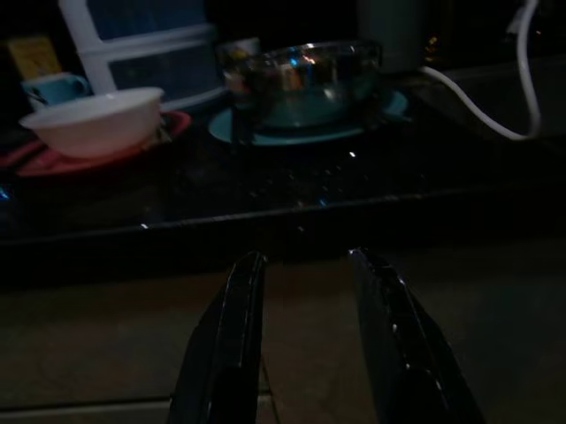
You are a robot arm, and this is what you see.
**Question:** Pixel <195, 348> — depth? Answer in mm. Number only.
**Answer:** 72

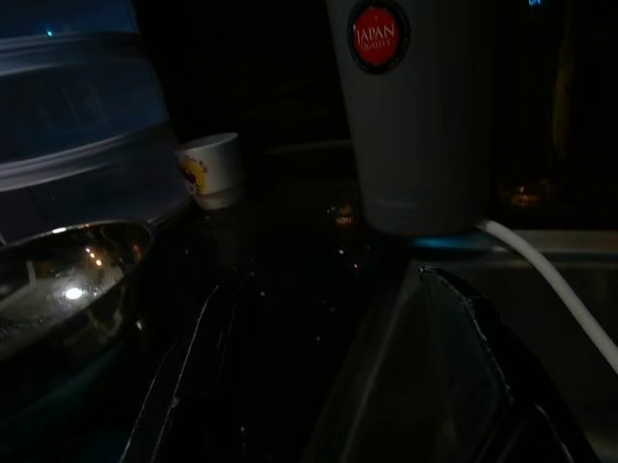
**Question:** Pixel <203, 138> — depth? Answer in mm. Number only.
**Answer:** 538

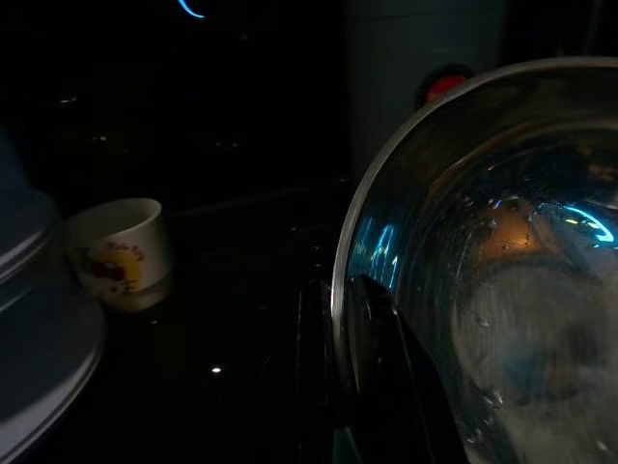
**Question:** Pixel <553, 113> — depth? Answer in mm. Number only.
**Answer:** 130

